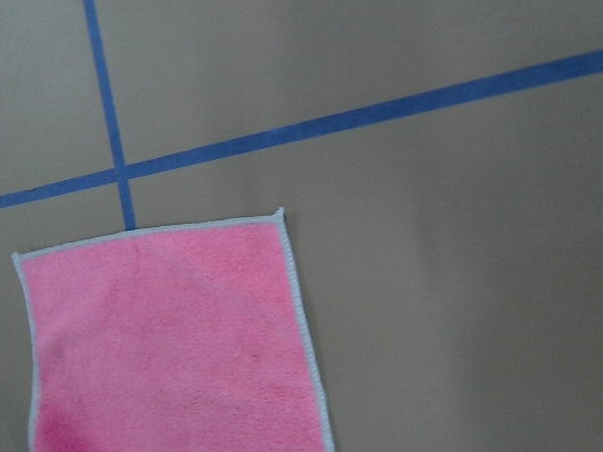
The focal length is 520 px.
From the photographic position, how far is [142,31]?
0.341 meters

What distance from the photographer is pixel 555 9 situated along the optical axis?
24.1 cm

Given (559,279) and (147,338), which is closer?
(559,279)

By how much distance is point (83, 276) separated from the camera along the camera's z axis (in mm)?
379

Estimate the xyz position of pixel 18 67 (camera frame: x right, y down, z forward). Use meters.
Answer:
(-0.218, -0.122, 0.394)

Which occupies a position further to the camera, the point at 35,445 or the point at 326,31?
the point at 35,445

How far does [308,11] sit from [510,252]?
169 mm

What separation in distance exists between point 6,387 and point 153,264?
208 mm

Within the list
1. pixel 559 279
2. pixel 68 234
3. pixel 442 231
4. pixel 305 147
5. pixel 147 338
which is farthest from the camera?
pixel 68 234

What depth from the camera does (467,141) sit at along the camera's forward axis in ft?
0.858

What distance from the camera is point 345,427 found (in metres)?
0.302

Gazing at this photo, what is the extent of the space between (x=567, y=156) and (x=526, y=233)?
4.0 centimetres

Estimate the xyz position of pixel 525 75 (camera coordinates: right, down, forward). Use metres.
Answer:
(0.106, -0.071, 0.248)

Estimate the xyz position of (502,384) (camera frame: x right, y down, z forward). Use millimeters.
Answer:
(103, 81, 264)

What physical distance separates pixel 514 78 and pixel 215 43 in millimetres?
174

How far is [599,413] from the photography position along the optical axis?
247 millimetres

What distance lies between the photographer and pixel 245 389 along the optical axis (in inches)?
12.78

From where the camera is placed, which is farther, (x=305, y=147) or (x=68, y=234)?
(x=68, y=234)

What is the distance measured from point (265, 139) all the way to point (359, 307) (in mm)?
113

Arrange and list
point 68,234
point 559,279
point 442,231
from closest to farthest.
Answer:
point 559,279, point 442,231, point 68,234

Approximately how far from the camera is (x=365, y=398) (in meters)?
0.295

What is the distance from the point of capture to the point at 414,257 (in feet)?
0.910

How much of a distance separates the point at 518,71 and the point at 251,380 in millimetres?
230
